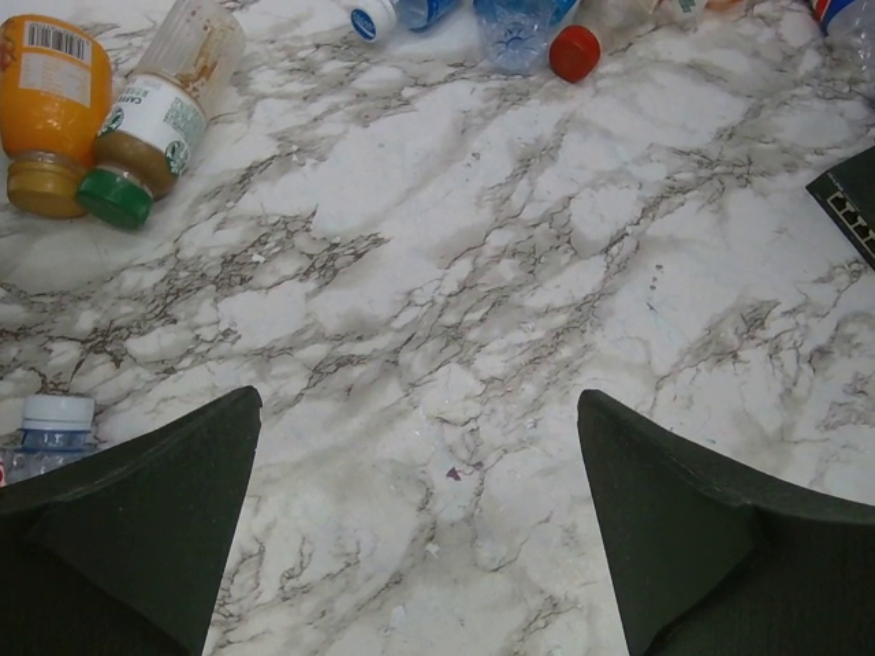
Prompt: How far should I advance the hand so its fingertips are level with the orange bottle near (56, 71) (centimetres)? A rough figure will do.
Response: 25 centimetres

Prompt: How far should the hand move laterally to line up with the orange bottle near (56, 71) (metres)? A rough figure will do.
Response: left: 0.23 metres

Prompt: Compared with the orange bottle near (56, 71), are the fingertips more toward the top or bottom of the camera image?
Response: bottom

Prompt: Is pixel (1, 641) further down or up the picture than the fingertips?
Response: down

